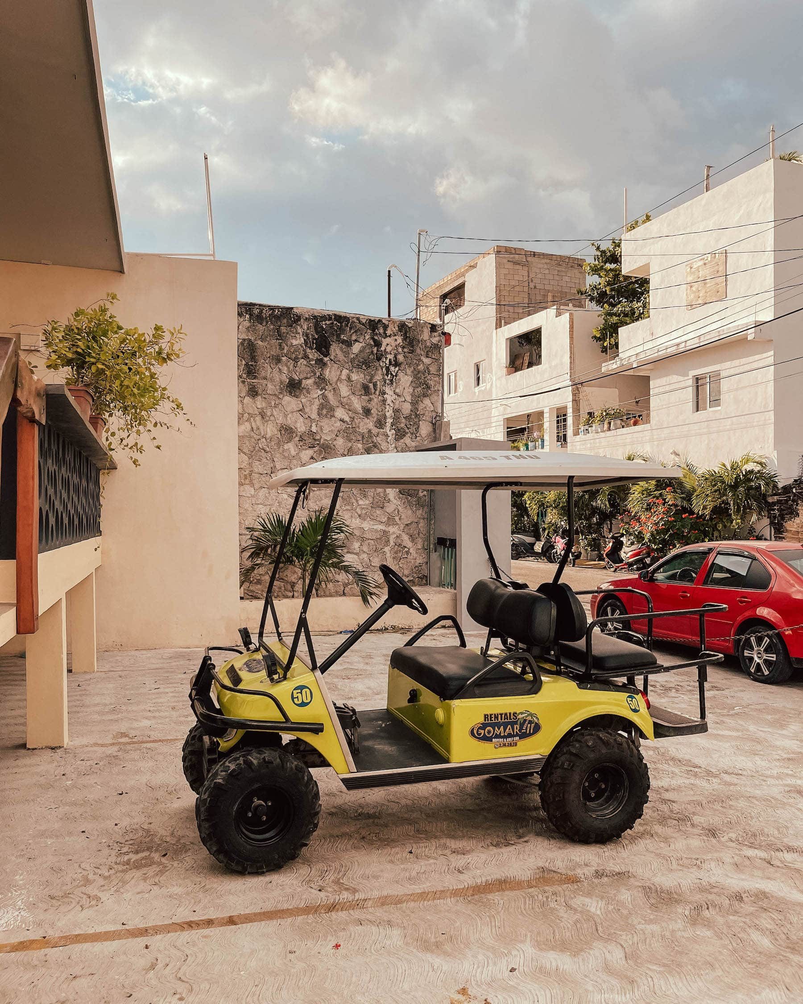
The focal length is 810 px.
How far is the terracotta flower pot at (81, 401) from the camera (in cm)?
656.2
